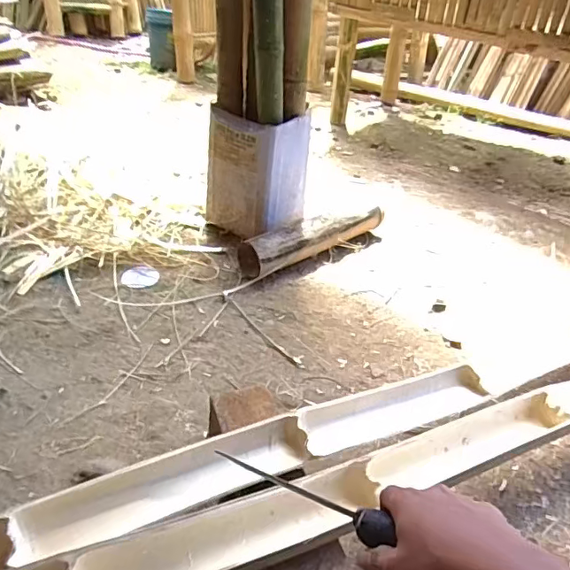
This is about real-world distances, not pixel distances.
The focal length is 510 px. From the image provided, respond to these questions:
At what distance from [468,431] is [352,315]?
42.2 cm

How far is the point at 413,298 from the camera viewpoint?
51.38 inches

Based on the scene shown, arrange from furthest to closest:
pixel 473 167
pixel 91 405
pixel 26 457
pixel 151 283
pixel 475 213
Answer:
pixel 473 167 → pixel 475 213 → pixel 151 283 → pixel 91 405 → pixel 26 457

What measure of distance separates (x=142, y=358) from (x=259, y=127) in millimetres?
631

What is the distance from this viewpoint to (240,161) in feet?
4.48

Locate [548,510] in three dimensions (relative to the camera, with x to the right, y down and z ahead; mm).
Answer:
(454, 388, 879)

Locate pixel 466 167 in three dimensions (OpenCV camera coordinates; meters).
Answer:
(0.758, -0.491, 2.136)

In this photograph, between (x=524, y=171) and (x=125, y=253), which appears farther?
(x=524, y=171)

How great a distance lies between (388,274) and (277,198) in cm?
36.6

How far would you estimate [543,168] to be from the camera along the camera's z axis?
216.8cm

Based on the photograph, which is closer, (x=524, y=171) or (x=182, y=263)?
(x=182, y=263)

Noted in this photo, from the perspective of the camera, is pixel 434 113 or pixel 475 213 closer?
pixel 475 213

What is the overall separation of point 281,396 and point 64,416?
15.70 inches

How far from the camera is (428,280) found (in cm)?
138.7

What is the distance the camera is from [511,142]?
2361mm

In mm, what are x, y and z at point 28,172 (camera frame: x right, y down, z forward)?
(-757, -334, 1508)

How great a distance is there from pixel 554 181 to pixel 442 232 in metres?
0.83

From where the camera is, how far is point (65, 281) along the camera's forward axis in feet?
4.11

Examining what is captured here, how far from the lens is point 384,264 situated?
4.728 ft

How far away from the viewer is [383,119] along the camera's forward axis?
254.1 cm

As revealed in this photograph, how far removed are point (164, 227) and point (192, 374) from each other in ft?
1.87

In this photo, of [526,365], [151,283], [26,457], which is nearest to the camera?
[26,457]

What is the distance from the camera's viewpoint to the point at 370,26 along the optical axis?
2.43 metres
